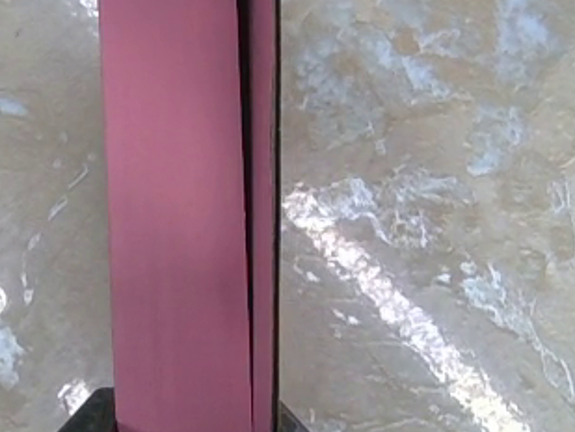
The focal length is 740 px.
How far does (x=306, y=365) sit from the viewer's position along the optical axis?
0.670 feet

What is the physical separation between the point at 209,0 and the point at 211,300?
0.049 meters

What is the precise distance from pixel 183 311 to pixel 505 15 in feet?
0.473

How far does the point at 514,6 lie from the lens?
221 millimetres

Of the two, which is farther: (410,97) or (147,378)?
(410,97)

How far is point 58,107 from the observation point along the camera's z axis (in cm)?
20.7

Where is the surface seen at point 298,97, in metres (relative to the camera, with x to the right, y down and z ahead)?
(0.002, -0.032, 0.213)

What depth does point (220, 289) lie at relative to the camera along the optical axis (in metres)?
0.121

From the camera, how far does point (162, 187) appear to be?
0.122 m

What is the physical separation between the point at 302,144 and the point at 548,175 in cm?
6.9

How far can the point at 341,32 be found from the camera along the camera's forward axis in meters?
0.216

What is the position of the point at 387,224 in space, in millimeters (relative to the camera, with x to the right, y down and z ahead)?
(27, 3, 211)

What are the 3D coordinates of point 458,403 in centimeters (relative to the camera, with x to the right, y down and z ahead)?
(4.8, 5.2, 20.6)

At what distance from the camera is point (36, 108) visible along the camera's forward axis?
207 millimetres

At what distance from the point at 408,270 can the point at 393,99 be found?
4.8cm

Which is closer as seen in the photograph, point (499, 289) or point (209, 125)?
point (209, 125)

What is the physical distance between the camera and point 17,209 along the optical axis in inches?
7.99

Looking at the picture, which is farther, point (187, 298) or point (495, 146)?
point (495, 146)

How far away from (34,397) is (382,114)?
12.6cm

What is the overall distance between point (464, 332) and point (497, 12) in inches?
3.52

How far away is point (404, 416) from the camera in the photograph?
0.205 m
